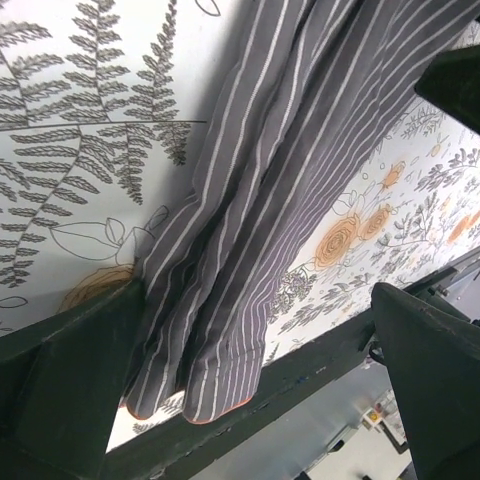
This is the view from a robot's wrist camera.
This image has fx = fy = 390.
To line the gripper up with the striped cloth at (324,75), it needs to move 23 mm right.
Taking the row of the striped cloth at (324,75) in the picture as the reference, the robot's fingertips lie below it.
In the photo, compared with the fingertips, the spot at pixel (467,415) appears lower.
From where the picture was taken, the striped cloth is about 131 mm away.
